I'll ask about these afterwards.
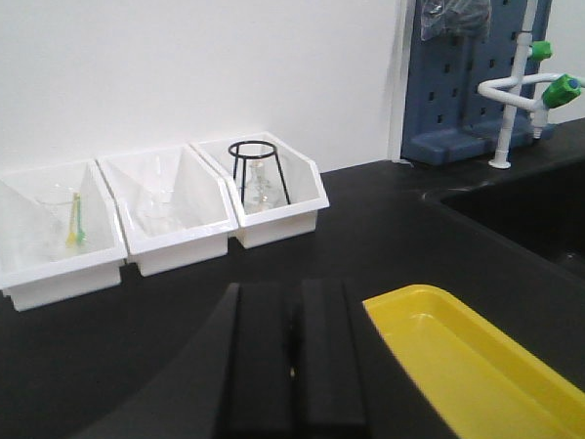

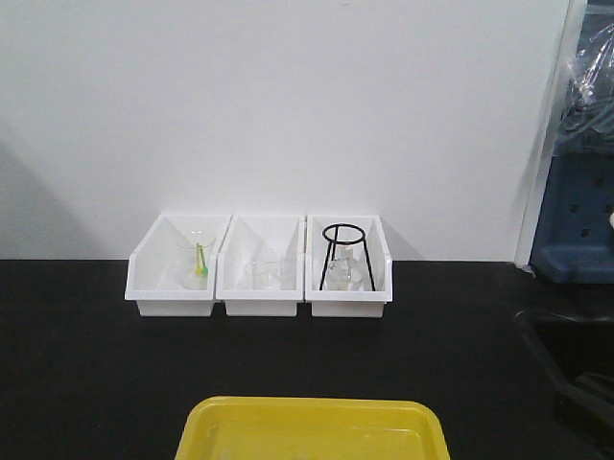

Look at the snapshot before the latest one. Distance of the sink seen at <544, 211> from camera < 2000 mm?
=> Yes
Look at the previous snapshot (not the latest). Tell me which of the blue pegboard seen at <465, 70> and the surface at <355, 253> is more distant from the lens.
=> The blue pegboard seen at <465, 70>
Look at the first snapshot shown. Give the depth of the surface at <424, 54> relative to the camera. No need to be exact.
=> Approximately 984 mm
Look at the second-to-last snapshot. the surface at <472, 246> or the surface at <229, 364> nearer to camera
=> The surface at <229, 364>
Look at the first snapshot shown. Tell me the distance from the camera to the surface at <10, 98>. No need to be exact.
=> Approximately 687 mm
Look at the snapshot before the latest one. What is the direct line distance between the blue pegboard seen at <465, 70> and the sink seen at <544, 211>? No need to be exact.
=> Approximately 360 mm
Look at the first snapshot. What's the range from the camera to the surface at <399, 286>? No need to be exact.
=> Approximately 664 mm
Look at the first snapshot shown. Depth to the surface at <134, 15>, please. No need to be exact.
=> Approximately 718 mm
